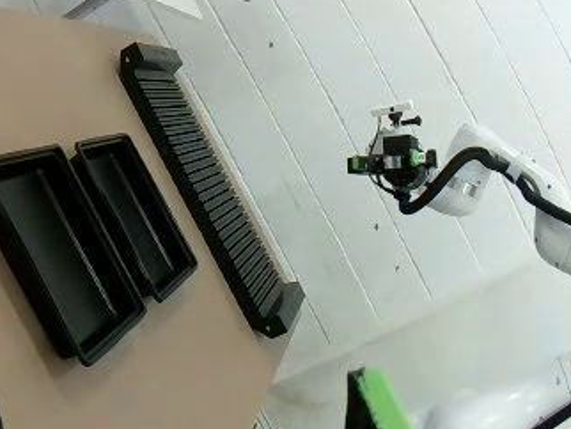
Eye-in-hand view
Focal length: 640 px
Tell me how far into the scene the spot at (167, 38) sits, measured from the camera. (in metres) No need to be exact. 2.1
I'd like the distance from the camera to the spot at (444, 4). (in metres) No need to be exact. 1.9
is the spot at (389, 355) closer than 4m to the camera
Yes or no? Yes.
